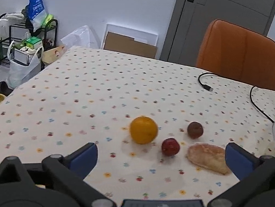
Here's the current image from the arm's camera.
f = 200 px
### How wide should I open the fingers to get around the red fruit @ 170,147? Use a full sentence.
The span of the red fruit @ 170,147 from edge to edge is 1.0in.

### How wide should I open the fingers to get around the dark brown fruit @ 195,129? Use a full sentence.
The span of the dark brown fruit @ 195,129 from edge to edge is 1.1in.

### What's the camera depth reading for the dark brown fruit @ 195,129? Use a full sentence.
From where the picture was taken, the dark brown fruit @ 195,129 is about 12.2in away.

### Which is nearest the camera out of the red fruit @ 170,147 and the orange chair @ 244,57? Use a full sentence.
When the red fruit @ 170,147 and the orange chair @ 244,57 are compared by distance to the camera, the closer is the red fruit.

